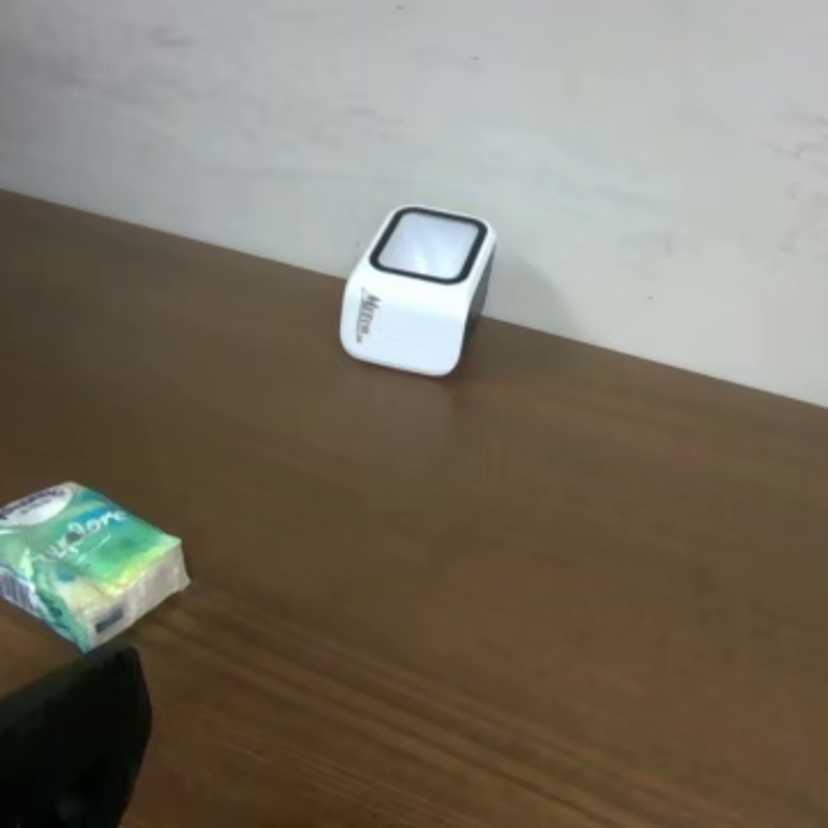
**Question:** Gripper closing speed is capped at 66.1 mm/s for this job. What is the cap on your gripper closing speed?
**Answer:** My gripper closing speed is capped at 66.1 mm/s.

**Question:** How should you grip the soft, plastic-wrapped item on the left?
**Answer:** Gently, without crushing it

**Question:** Tell me how wide the scanner @ <417, 293> is. [cm]
**Answer:** 9.5 cm wide.

**Question:** What's the distance from my viewpoint to the scanner @ <417, 293> (cm)?
**Answer:** It's about 52.4 cm away.

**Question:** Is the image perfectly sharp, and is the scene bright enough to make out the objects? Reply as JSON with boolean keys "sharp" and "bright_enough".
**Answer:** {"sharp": false, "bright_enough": true}

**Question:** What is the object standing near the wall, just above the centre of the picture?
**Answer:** A white, rounded device with a black-rimmed window

